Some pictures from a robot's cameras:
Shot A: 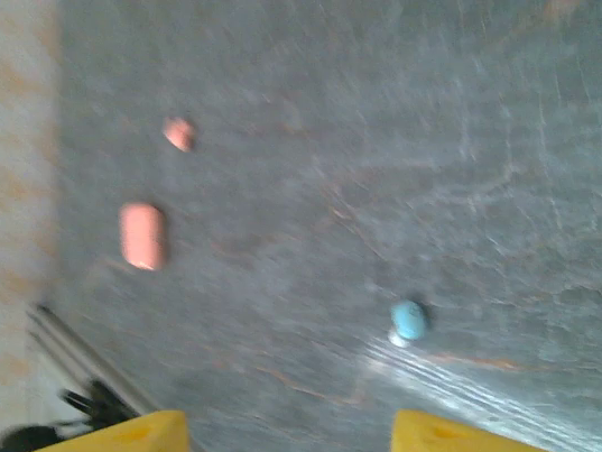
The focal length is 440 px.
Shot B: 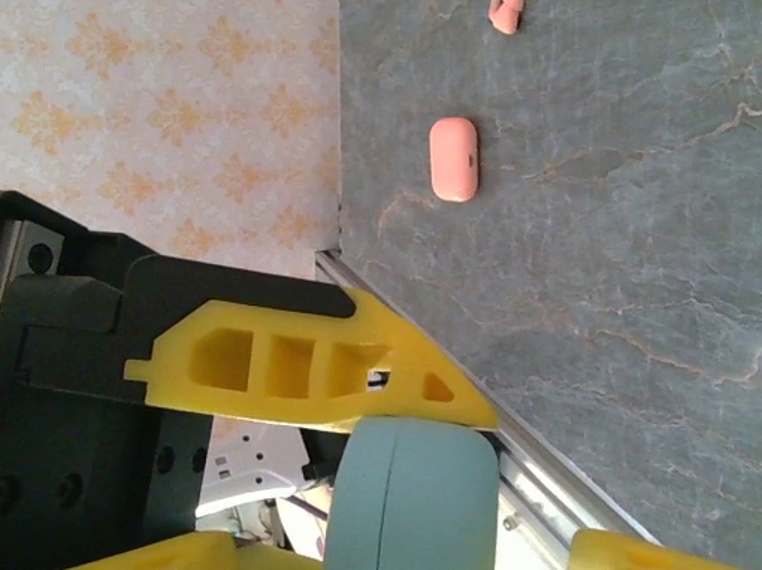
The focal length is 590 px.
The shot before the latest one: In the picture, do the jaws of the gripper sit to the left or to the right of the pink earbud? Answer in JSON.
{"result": "right"}
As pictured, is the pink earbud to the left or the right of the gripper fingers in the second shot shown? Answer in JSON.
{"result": "right"}
